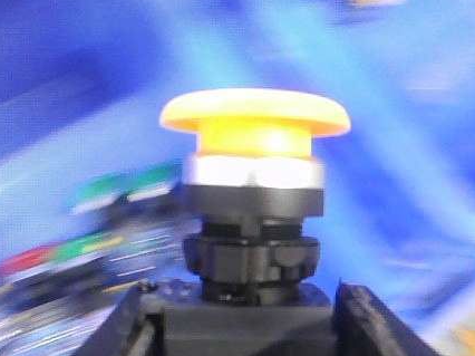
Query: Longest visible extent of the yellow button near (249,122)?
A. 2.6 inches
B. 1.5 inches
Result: B
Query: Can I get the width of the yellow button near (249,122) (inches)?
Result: 0.5 inches
